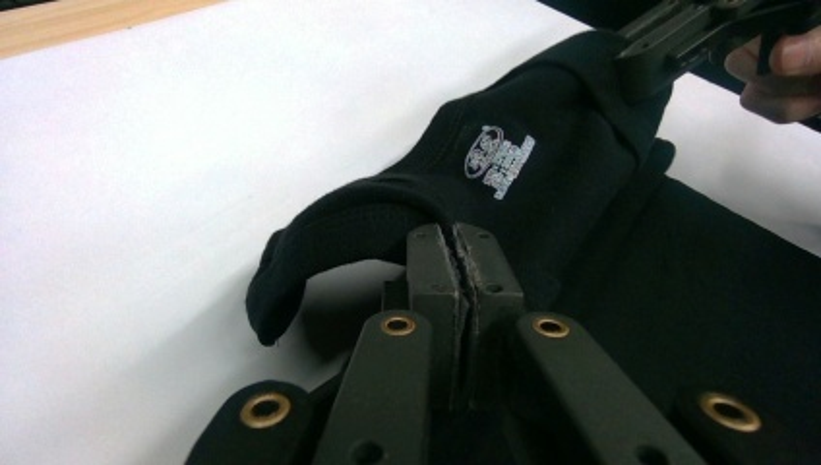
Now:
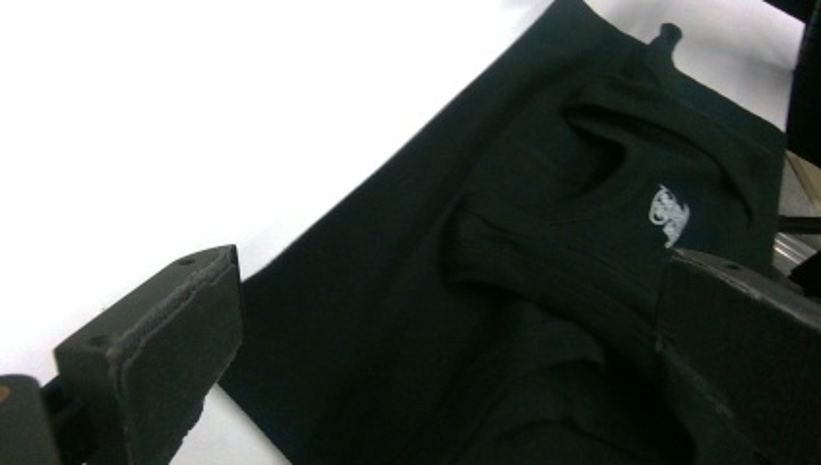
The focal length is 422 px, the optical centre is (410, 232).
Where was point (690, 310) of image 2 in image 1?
on the gripper
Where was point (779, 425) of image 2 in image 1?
on the gripper
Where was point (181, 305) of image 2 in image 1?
on the gripper
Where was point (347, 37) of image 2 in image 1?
[350, 177]
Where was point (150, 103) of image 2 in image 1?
[125, 265]
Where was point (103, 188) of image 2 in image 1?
[50, 382]
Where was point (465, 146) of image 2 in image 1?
hidden
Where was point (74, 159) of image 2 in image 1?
[24, 343]
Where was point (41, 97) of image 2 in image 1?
[5, 264]
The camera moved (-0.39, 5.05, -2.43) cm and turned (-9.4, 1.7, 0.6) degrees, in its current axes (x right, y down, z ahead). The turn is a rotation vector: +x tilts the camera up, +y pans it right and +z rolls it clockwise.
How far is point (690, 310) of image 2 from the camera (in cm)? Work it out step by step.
Same point in image 1: it moves with the camera, so can't triangulate
Depth by eye ≈ 8.1 cm
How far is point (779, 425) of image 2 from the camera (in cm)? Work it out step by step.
Same point in image 1: it moves with the camera, so can't triangulate
Depth by eye ≈ 6.4 cm
